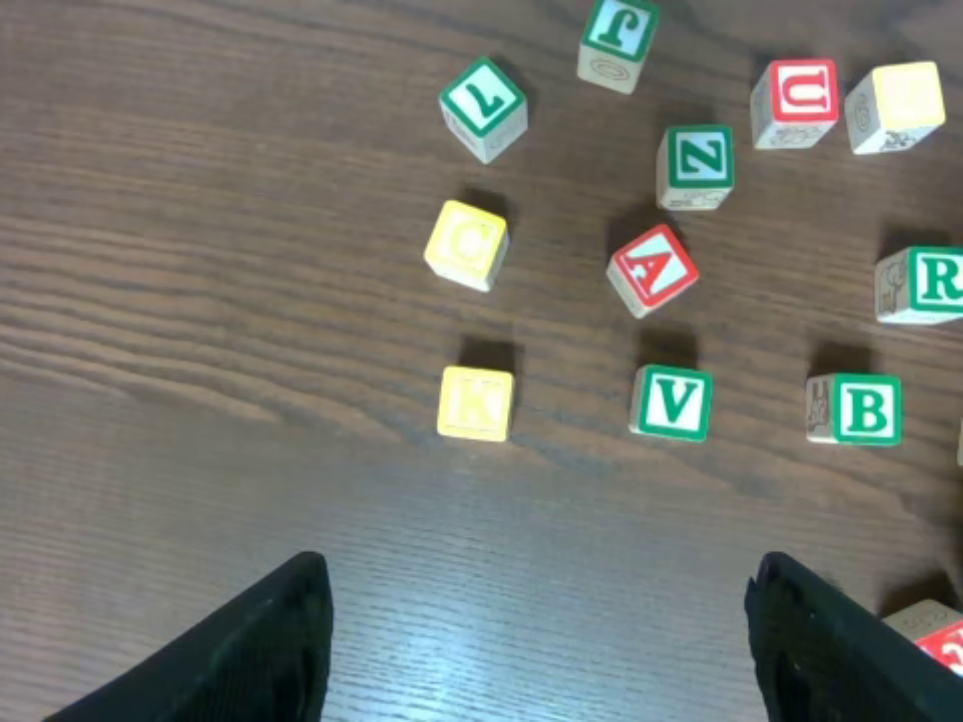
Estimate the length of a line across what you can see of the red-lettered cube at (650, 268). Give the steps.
Real size ≈ 3.1 cm
Opposite edges: (632, 242), (671, 300)
Apparent size = √((671 - 632)² + (300 - 242)²) = 70 px
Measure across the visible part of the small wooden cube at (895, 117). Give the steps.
Real size ≈ 3.8 cm
Opposite edges: (889, 67), (900, 149)
Apparent size = √((900 - 889)² + (149 - 67)²) = 83 px
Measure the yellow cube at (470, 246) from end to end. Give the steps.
Real size ≈ 3.3 cm
Opposite edges: (432, 233), (502, 258)
Apparent size = √((502 - 432)² + (258 - 233)²) = 74 px
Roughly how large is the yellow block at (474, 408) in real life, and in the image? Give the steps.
Real size ≈ 3.0 cm
Opposite edges: (471, 439), (480, 369)
Apparent size = √((480 - 471)² + (439 - 369)²) = 71 px
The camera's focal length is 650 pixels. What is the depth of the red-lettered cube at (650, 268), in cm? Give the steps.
Depth = focal length · real size / apparent size = 650 · 3.1 / 70 = 28.8 cm
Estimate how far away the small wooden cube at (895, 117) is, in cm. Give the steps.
Depth = focal length · real size / apparent size = 650 · 3.8 / 83 = 29.8 cm
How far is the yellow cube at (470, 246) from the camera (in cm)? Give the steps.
Depth = focal length · real size / apparent size = 650 · 3.3 / 74 = 29.0 cm
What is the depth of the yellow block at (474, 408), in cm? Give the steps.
Depth = focal length · real size / apparent size = 650 · 3.0 / 71 = 27.5 cm
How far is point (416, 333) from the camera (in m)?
0.317
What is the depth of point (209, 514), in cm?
31.0
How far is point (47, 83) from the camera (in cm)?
33.2
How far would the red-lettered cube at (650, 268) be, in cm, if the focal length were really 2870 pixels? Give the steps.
Depth = focal length · real size / apparent size = 2870 · 3.1 / 70 = 127.1 cm
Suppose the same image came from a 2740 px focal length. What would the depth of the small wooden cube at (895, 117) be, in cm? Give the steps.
Depth = focal length · real size / apparent size = 2740 · 3.8 / 83 = 125.4 cm
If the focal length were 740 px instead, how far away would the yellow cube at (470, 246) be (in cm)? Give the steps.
Depth = focal length · real size / apparent size = 740 · 3.3 / 74 = 33.0 cm
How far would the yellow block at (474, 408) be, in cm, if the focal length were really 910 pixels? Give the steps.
Depth = focal length · real size / apparent size = 910 · 3.0 / 71 = 38.5 cm
